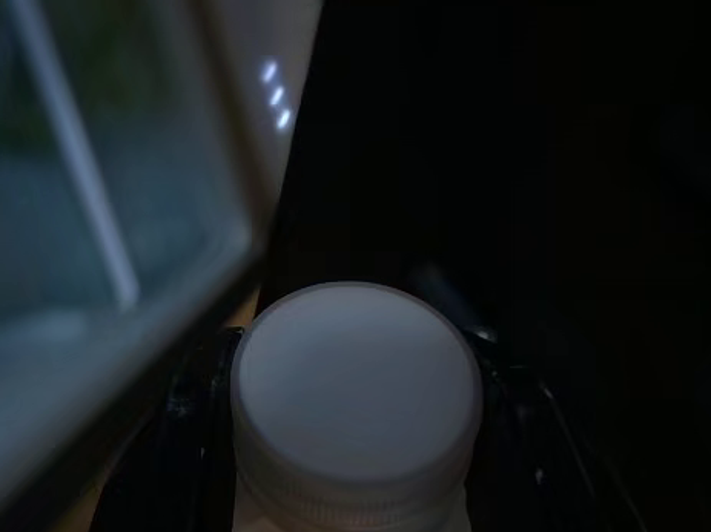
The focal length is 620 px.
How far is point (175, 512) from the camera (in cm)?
6.9
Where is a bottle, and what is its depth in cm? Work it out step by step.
Pixel: (357, 384)
Opposite edges: (237, 461), (468, 466)
Apparent size = √((468 − 237)² + (466 − 461)²) = 231 px
Physical size ≈ 3.1 cm
Distance = focal length × physical size ÷ apparent size = 620 × 3.1 ÷ 231 = 8.3 cm
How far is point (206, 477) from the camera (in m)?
0.07
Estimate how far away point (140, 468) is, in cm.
7.4
